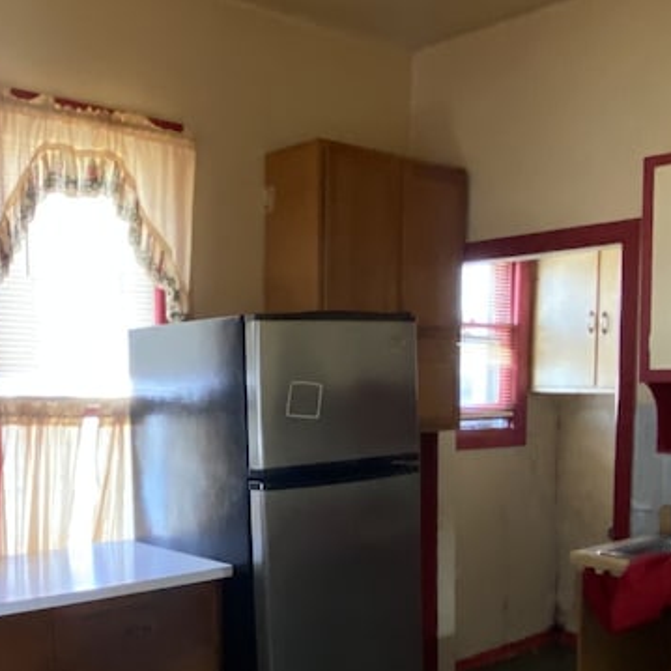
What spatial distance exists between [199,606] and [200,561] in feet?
0.47

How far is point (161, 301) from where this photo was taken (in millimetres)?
3245

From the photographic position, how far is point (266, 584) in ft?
8.59

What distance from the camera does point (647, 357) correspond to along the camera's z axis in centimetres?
321

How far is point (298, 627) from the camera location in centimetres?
267

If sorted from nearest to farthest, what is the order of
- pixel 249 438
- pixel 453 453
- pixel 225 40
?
pixel 249 438, pixel 225 40, pixel 453 453

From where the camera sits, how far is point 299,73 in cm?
376

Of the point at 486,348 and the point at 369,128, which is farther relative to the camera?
the point at 486,348

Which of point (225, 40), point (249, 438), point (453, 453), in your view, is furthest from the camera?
point (453, 453)

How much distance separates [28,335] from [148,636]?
1.02 metres

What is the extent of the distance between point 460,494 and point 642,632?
1304mm

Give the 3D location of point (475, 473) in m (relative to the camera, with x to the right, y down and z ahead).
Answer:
(0.67, 0.67, 4.60)

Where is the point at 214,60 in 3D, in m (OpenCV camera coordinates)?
(-0.44, -0.98, 3.47)

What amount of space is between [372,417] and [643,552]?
107 cm

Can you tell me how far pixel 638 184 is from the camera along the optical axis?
3.49 meters

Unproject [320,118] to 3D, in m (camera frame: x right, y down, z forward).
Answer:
(-0.07, -0.84, 3.82)

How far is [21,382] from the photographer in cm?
287

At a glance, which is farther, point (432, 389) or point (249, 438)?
point (432, 389)

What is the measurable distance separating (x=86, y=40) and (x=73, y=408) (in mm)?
1190

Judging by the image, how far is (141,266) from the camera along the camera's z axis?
3.15m

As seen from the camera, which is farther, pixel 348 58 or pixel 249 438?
pixel 348 58

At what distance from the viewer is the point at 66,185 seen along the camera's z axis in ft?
9.63

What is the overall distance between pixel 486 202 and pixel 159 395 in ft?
5.50
